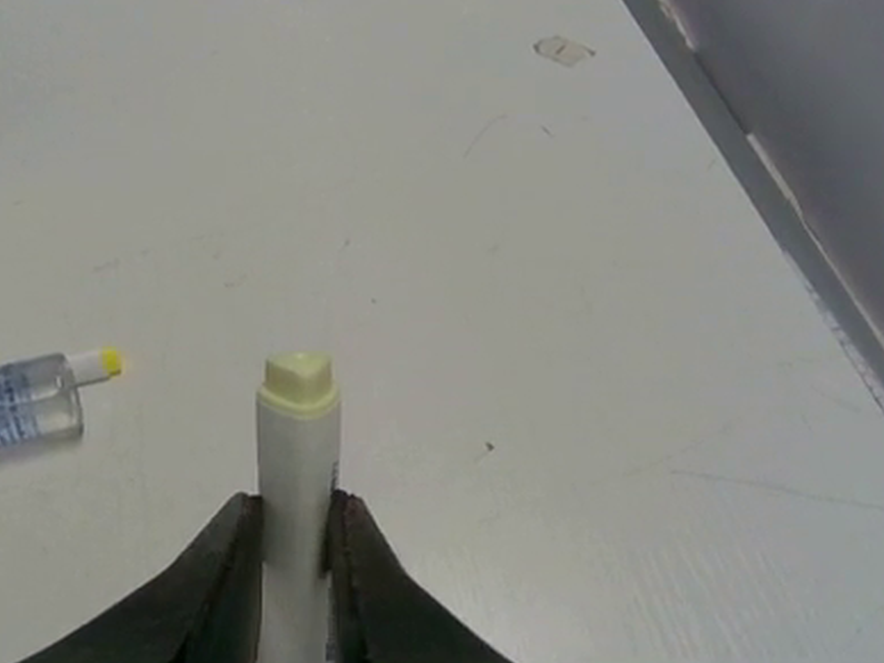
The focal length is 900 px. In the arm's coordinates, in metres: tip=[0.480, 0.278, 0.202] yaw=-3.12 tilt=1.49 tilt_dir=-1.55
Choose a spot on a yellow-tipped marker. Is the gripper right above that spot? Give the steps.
Yellow-tipped marker: pixel (295, 418)
Spot straight below the gripper: (298, 518)
Offset right in the image: about -0.001 m
Offset up in the image: about 0.010 m
Image right, in the arm's axes = (cos(yaw), sin(yaw)) = (cos(-3.12), sin(-3.12)) = (-1.000, -0.022)
Image up, in the arm's axes = (-sin(yaw), cos(yaw)) = (0.022, -1.000)
Move = offset right * image right + offset up * image up = -0.001 * (-1.000, -0.022) + 0.010 * (0.022, -1.000) = (0.001, -0.010) m
Goal = tip + move = (0.480, 0.278) + (0.001, -0.010) = (0.481, 0.268) m
Length of the move = sqrt(0.001^2 + (-0.010)^2) = 0.010 m
Lined up (within 0.02 m)? 0.010 < 0.02, so yes
